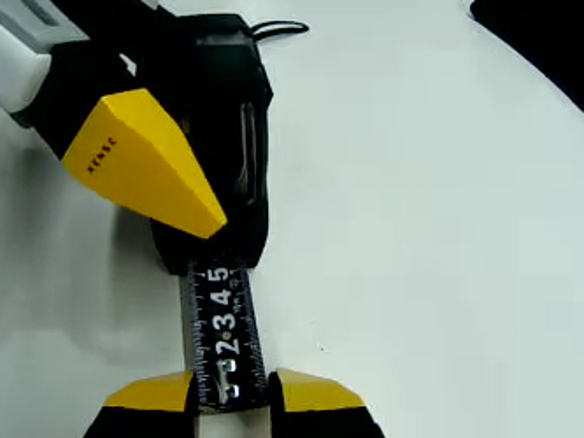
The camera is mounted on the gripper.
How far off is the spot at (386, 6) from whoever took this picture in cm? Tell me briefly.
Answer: 37.8 centimetres, roughly.
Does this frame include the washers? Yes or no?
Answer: no
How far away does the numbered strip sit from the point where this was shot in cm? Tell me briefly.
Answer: Roughly 12.0 centimetres from the viewpoint.
